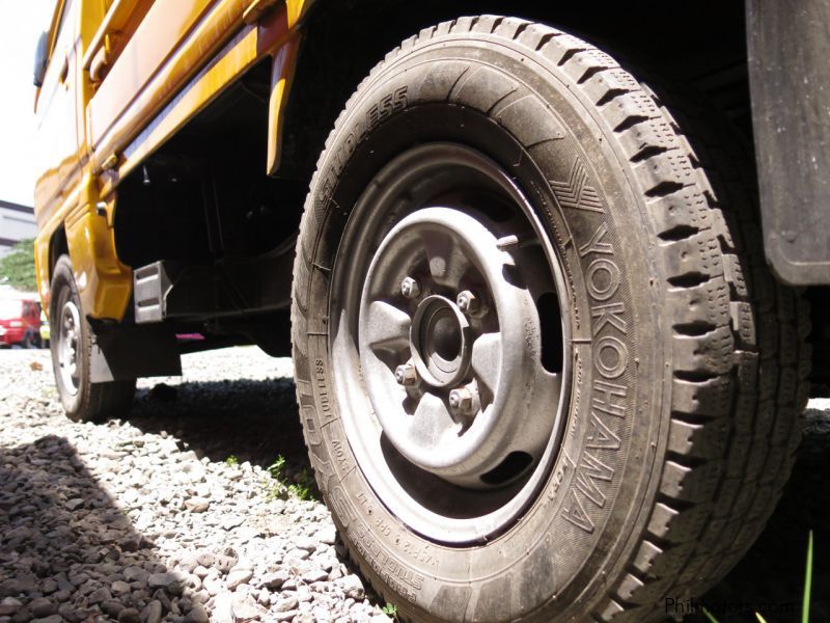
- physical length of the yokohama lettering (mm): 225
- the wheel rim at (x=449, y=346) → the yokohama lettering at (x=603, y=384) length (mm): 168
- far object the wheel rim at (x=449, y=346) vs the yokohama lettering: wheel rim
